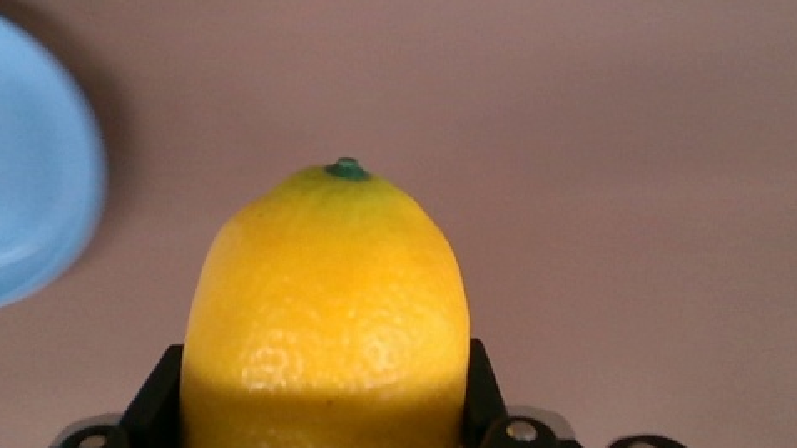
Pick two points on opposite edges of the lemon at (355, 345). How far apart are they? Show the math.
Actual span ~ 5.6 cm
Opposite edges: (186, 345), (468, 345)
Apparent span = 468 - 186 = 282 px
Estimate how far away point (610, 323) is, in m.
0.488
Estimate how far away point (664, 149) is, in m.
0.440
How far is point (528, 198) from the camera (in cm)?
44.1
